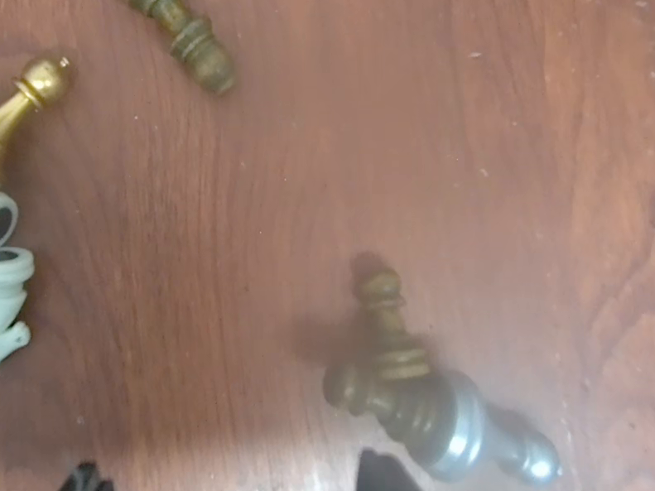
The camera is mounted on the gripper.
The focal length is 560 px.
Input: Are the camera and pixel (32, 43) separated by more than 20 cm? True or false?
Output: False
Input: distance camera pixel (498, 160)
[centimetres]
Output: 17.3
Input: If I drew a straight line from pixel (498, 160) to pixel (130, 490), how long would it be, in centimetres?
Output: 13.9
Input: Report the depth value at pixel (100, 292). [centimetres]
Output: 15.9
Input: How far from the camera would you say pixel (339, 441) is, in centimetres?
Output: 17.1
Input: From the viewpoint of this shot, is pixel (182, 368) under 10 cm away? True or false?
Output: False
